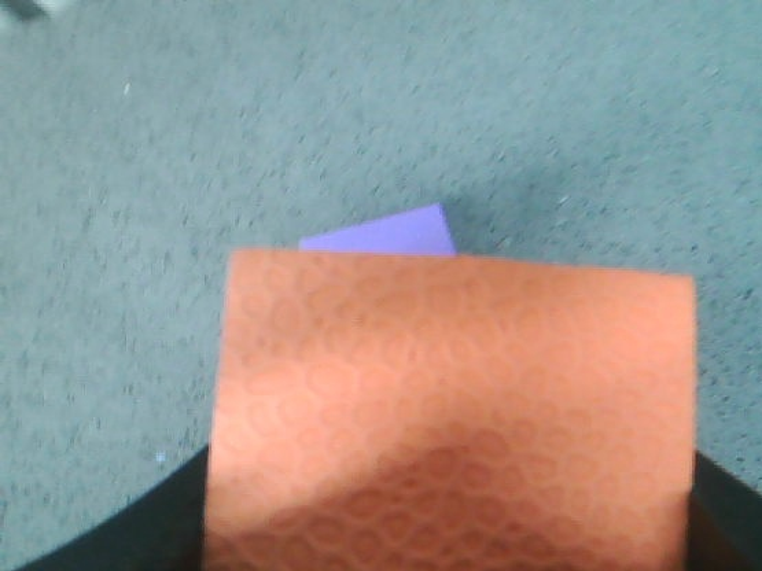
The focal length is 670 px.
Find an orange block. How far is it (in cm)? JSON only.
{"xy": [453, 452], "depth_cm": 8.4}
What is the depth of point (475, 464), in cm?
8.5
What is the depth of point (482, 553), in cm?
8.3
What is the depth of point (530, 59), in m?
0.354
